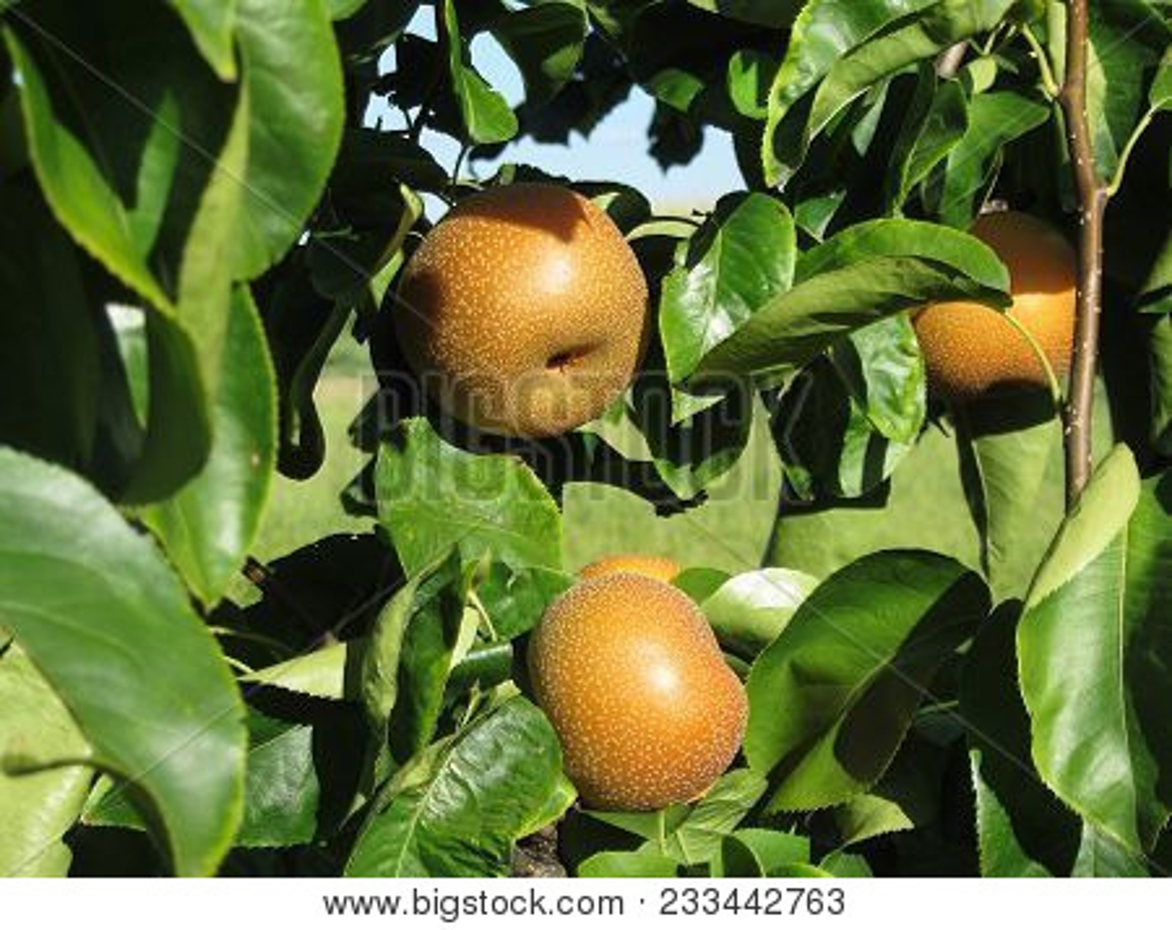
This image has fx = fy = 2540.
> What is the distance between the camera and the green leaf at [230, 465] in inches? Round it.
Around 23 inches.
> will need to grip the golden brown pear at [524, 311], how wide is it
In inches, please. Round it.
Around 3 inches.
